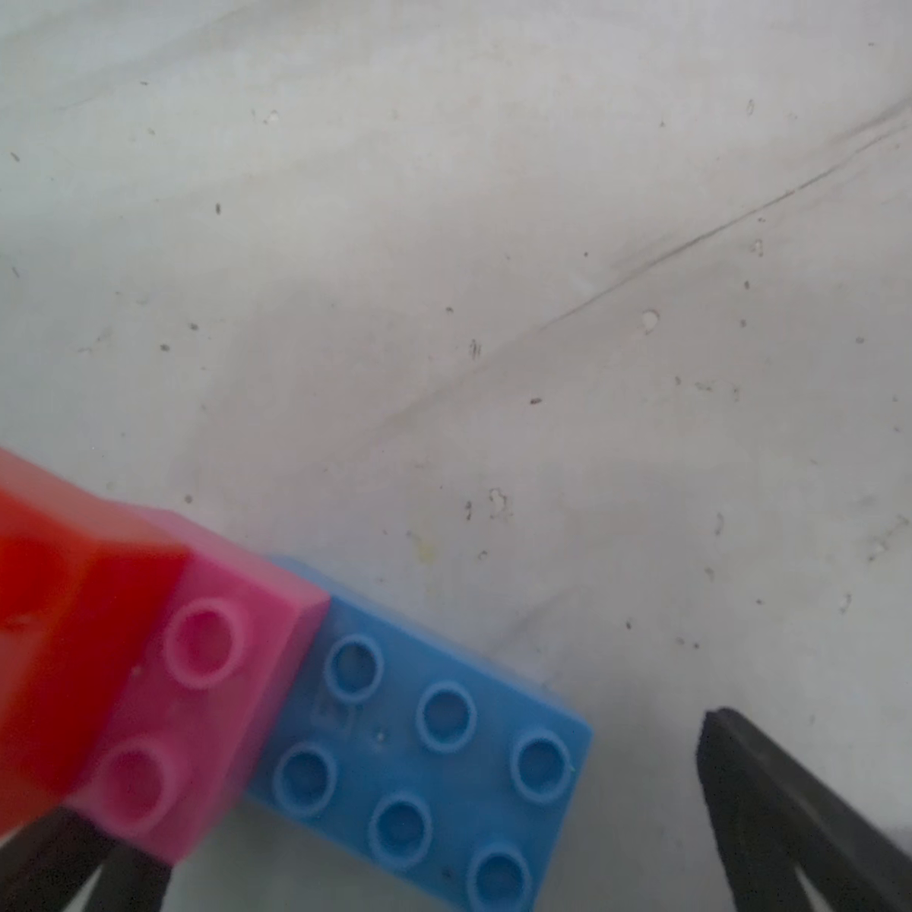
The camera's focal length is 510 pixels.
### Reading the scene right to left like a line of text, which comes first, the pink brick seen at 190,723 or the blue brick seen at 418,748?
the blue brick

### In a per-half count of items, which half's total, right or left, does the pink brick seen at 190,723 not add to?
right

